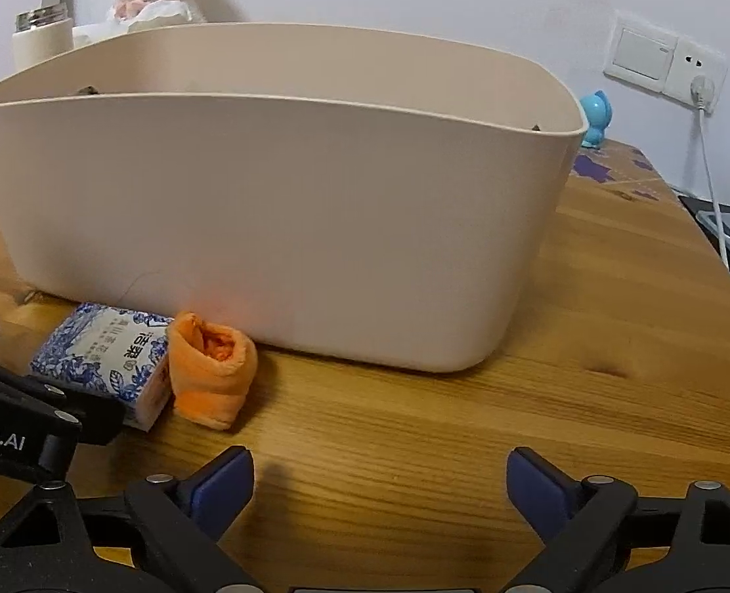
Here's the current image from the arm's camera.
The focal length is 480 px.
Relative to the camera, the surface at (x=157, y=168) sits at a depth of 6.2 in.
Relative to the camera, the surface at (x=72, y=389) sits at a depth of 5.6 in.
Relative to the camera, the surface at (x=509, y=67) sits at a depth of 11.0 in.
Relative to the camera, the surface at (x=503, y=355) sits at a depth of 9.0 in.
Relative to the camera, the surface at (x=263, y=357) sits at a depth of 8.5 in.
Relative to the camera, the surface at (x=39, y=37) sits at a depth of 13.2 in.
